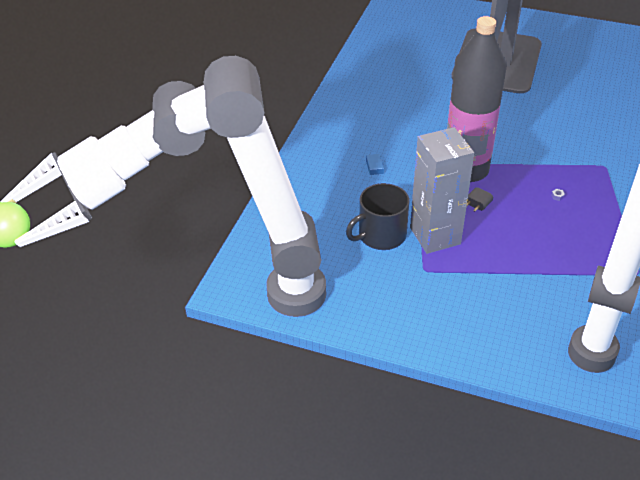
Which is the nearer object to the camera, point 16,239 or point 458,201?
point 16,239

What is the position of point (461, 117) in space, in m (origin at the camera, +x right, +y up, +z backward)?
(0.248, 0.214, -1.482)

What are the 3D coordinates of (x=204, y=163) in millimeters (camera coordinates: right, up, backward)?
(-395, 262, -2895)

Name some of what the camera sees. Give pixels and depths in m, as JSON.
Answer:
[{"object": "block", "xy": [374, 164], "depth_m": 1.597}, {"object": "bottle", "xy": [478, 94], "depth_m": 1.436}]

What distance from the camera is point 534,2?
3625 mm

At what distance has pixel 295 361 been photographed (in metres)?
2.30

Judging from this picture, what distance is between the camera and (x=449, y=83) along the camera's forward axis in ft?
5.93

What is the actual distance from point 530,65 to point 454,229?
1.931 ft

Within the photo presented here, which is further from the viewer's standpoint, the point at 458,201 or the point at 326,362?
the point at 326,362

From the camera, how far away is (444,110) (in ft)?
5.70

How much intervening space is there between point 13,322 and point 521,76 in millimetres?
1549

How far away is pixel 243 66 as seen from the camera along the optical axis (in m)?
1.09

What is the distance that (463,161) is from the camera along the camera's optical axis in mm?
1322

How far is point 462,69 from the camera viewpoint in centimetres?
142.3

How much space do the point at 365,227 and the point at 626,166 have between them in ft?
1.78

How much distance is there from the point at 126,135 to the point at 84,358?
1285 millimetres

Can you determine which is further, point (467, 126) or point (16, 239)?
point (467, 126)

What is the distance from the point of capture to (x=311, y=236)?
127.7 cm
